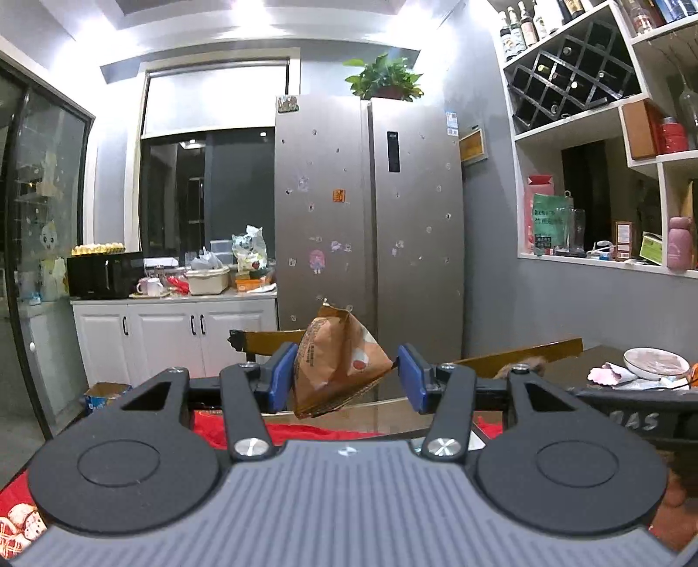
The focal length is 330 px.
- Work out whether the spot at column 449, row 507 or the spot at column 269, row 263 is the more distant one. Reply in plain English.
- From the camera's viewpoint, the farther of the spot at column 449, row 507 and the spot at column 269, row 263 is the spot at column 269, row 263.
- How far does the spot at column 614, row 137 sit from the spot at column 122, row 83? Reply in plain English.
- The real-world distance between the spot at column 122, row 83 and the spot at column 614, row 137 is approximately 3.04 m.
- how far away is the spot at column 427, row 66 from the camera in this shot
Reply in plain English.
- As far as I can tell, the spot at column 427, row 66 is 1.90 m from the camera.
